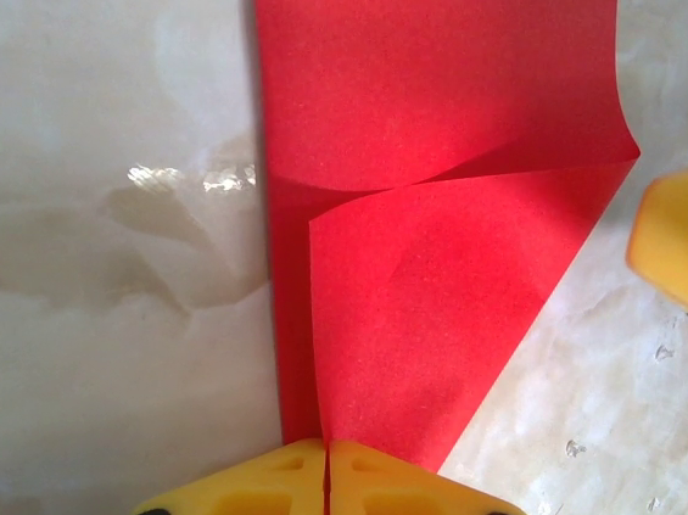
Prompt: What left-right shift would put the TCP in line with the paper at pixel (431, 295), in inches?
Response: right 0.8

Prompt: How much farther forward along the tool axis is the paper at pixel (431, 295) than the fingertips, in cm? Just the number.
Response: 2.0

